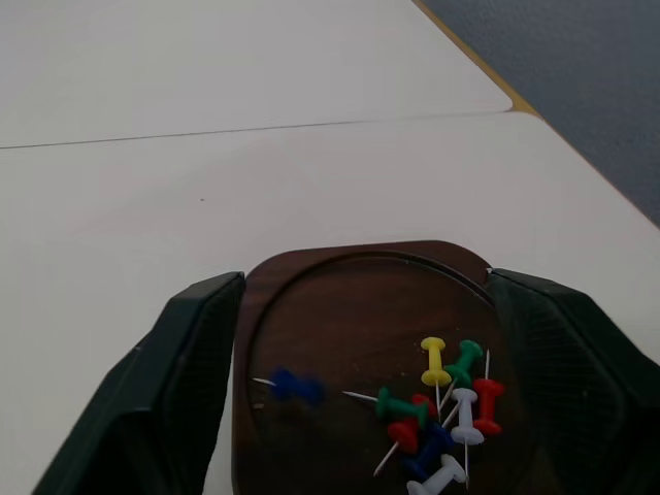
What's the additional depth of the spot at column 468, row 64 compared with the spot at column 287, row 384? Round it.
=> I'd say 19 cm.
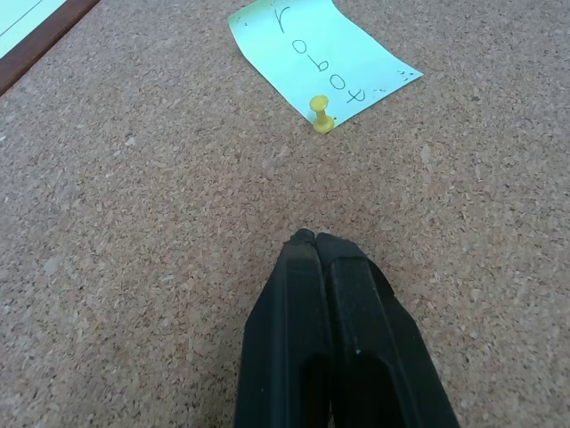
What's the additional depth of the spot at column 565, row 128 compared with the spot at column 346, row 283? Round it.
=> I'd say 5 cm.
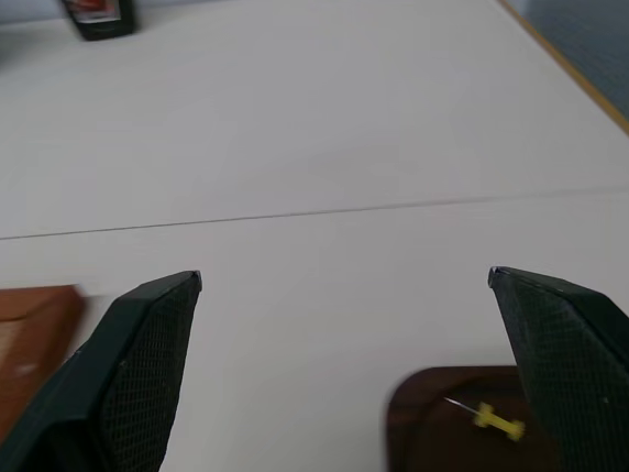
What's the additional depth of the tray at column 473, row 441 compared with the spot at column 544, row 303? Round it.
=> I'd say 7 cm.
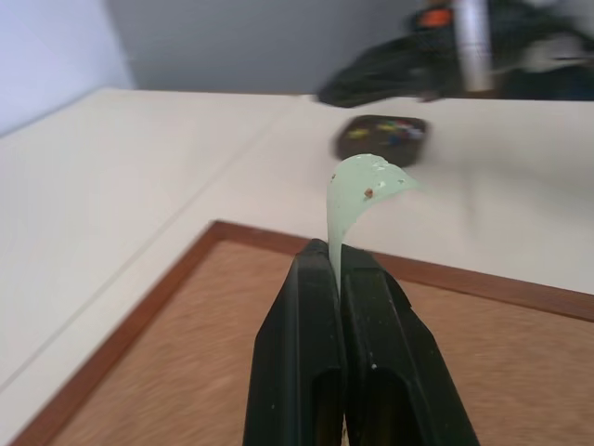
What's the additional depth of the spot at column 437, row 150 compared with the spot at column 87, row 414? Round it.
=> I'd say 18 cm.
